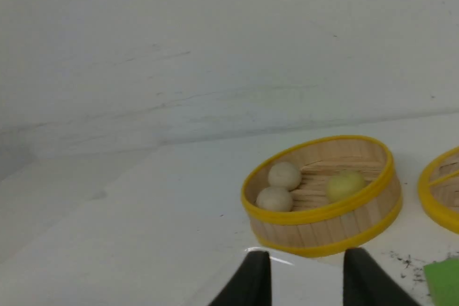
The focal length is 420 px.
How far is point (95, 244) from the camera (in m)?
0.74
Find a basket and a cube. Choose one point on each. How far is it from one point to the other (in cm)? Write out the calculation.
Basket: pixel (324, 227), depth ≈ 50.8 cm
Cube: pixel (449, 281), depth ≈ 38.7 cm
Gap in the image plane ≈ 10.8 cm
Depth gap = 50.8 - 38.7 = 12.1 cm
Straight-line distance = sqrt(gap in the image plane^2 + depth gap^2) = sqrt(10.8^2 + 12.1^2) = 16.2 cm
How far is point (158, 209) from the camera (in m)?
0.79
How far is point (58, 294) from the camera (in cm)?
63.0
